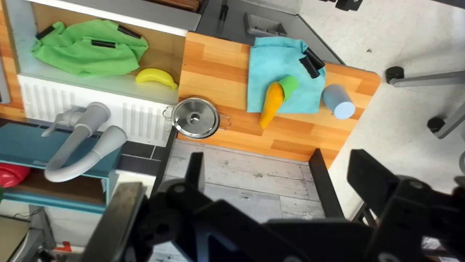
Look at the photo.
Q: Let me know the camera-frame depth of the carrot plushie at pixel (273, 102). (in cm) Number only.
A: 52.1
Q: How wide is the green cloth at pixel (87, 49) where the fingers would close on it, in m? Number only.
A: 0.118
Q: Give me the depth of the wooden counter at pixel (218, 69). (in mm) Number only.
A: 522
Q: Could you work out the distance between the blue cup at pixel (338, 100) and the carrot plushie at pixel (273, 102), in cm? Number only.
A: 12.0
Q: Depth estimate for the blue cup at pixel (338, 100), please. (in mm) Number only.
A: 500
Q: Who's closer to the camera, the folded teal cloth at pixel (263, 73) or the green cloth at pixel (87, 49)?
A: folded teal cloth
